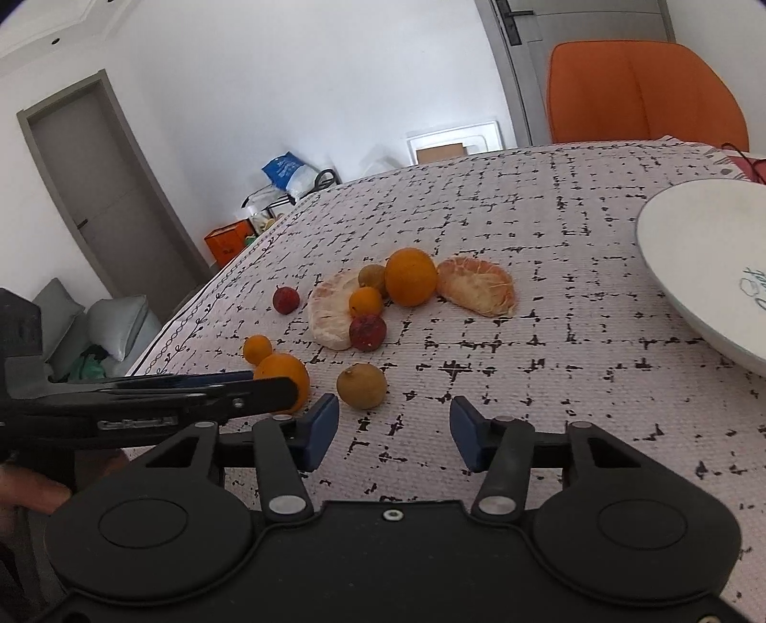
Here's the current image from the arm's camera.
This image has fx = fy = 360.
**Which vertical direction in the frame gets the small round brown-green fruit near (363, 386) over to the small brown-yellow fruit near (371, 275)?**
Up.

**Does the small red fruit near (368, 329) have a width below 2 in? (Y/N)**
Y.

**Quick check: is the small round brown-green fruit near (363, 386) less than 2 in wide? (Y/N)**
Y.

